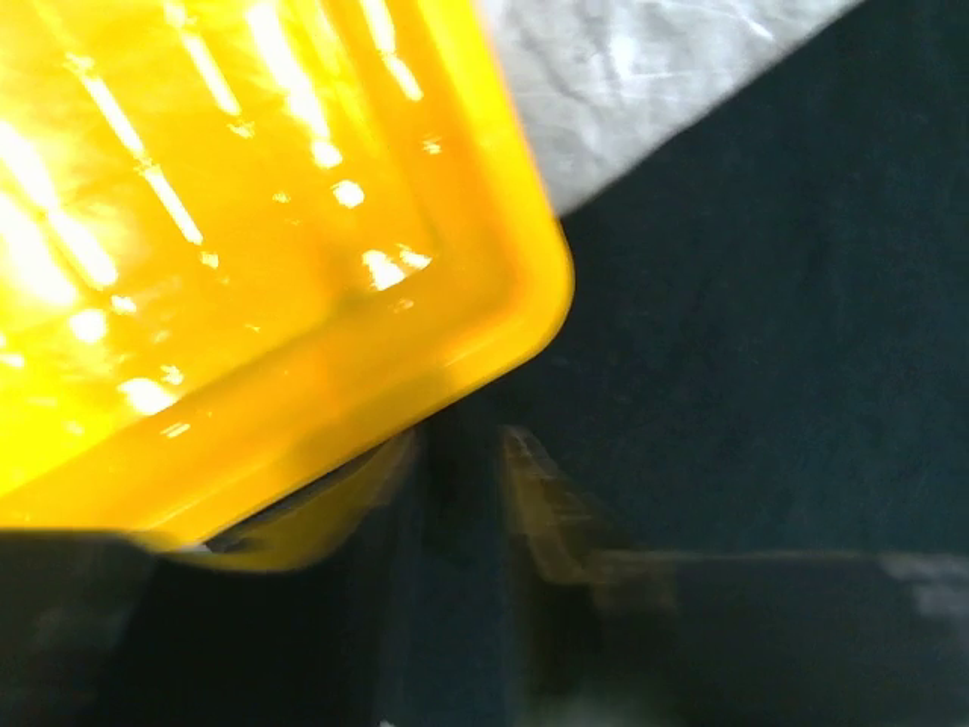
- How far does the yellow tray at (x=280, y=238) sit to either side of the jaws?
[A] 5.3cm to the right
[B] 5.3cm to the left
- B
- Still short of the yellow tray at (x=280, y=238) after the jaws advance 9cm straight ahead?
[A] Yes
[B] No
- B
